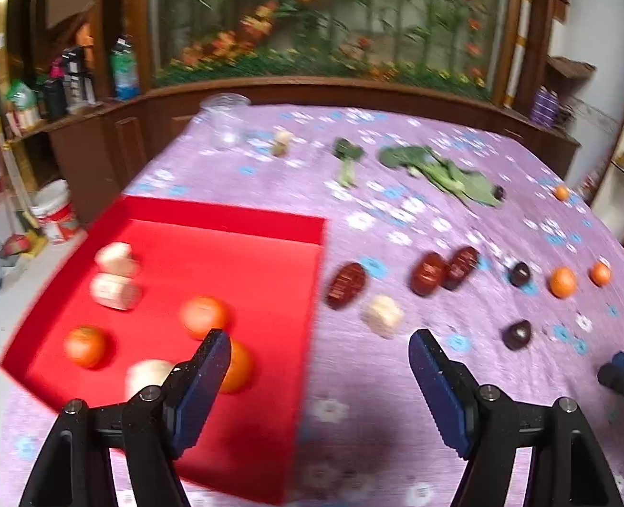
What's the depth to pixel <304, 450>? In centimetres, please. ~15.2 centimetres
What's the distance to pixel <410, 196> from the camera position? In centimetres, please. ~36.9 centimetres
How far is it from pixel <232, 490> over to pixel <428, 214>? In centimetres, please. ~34.6 centimetres
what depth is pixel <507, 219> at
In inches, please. ~14.0 inches
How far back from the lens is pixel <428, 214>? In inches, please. ~13.5 inches
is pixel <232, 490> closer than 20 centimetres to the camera Yes
